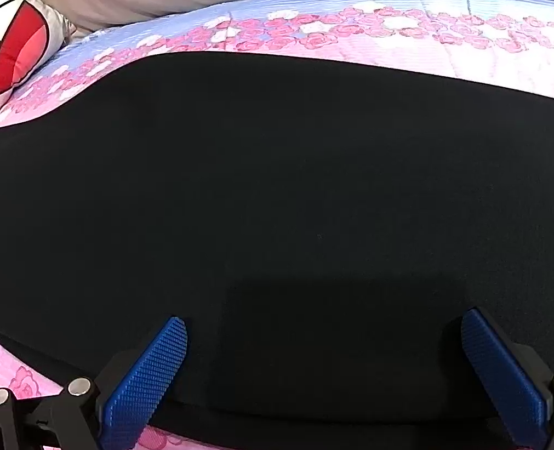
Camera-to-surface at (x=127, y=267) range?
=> around 147 mm
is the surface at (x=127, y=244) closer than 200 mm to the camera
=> yep
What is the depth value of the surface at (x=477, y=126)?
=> around 152 mm
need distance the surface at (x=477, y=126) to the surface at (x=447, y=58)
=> around 124 mm
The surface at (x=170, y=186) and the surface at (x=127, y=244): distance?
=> around 38 mm
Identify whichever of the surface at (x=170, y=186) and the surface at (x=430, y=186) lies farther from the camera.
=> the surface at (x=170, y=186)
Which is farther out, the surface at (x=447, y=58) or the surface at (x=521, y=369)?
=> the surface at (x=447, y=58)
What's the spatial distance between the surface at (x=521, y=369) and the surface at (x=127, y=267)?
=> around 157 mm
